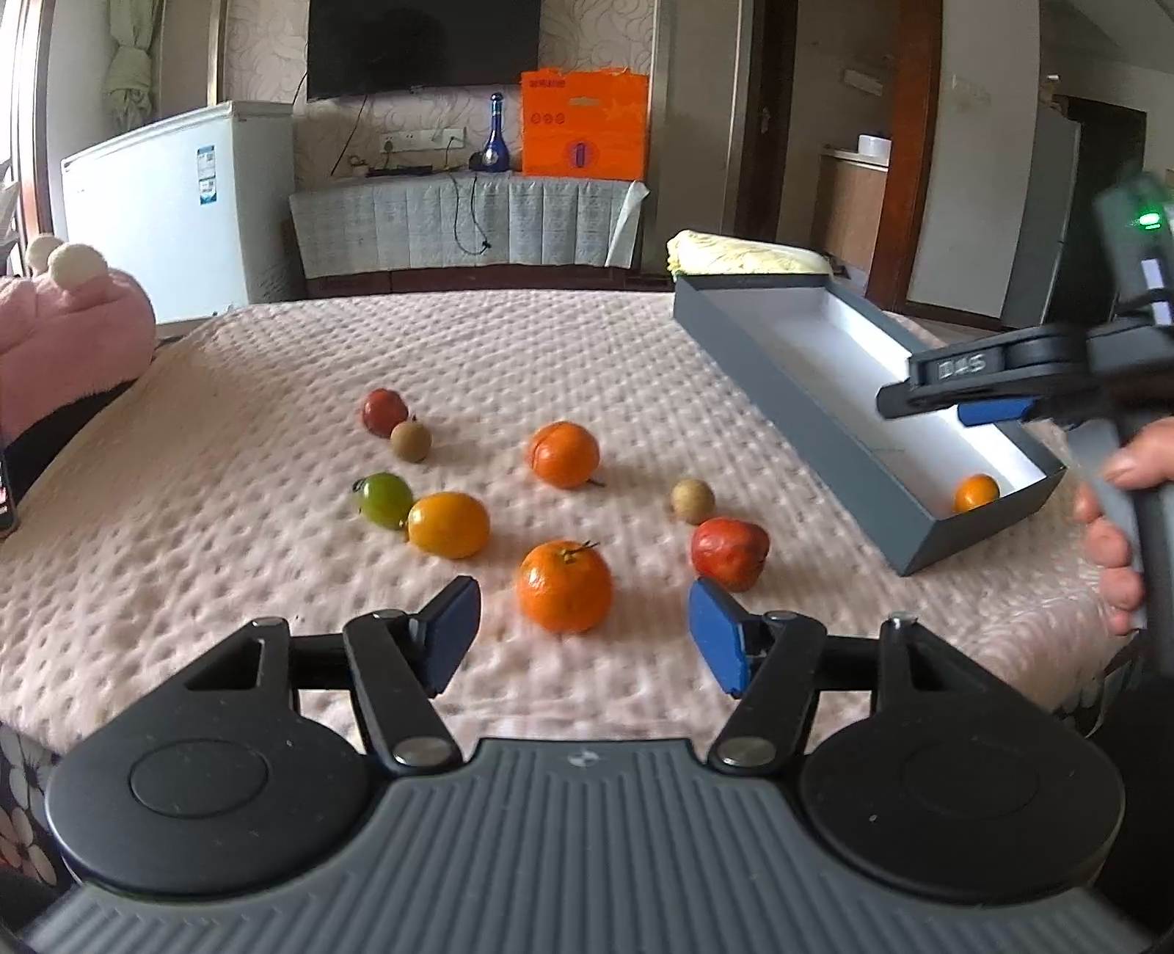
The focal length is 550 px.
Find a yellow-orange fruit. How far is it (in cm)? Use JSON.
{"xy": [448, 523], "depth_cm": 24.8}
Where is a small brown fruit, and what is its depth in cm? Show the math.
Position in the image: (692, 501)
Endpoints: (673, 512), (712, 489)
Size in the image = √((712 - 673)² + (512 - 489)²) = 45 px
True size ≈ 2.4 cm
Distance = focal length · true size / size in the image = 550 · 2.4 / 45 = 29.3 cm
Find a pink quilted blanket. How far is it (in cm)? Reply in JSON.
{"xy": [257, 441], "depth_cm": 33.2}
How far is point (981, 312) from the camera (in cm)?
249.8
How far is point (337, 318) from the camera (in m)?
0.546
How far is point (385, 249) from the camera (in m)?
1.737
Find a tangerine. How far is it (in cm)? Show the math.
Position in the image: (563, 585)
Endpoints: (513, 585), (613, 589)
Size in the image = √((613 - 513)² + (589 - 585)²) = 100 px
True size ≈ 4.1 cm
Distance = focal length · true size / size in the image = 550 · 4.1 / 100 = 22.6 cm
